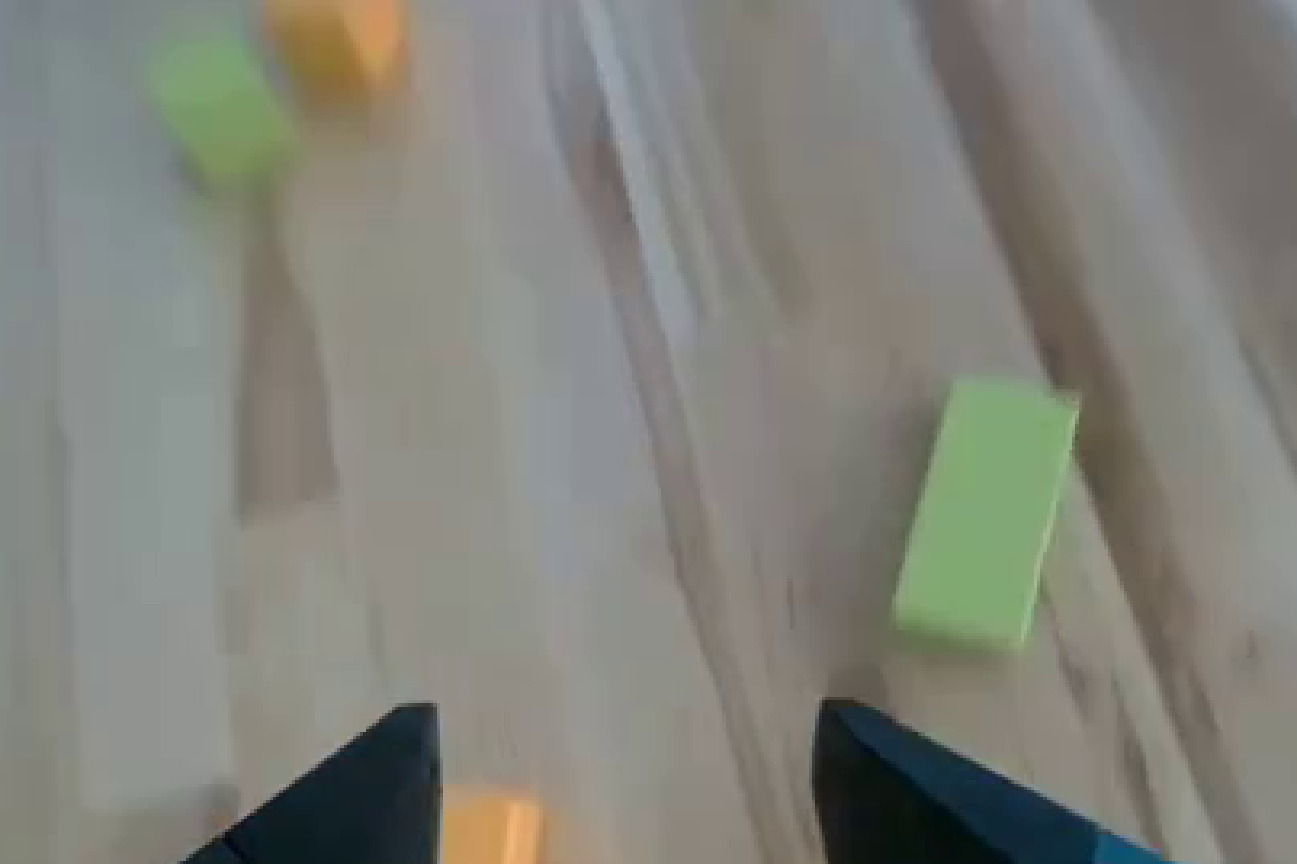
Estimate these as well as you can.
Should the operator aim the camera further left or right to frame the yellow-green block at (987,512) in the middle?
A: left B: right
B
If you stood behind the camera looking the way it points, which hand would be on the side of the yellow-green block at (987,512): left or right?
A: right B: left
A
